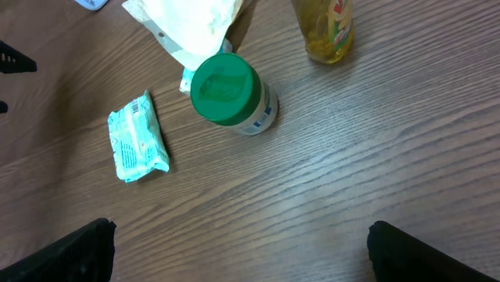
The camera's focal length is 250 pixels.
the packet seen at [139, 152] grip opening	7.1 centimetres
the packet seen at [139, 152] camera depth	34.0 centimetres
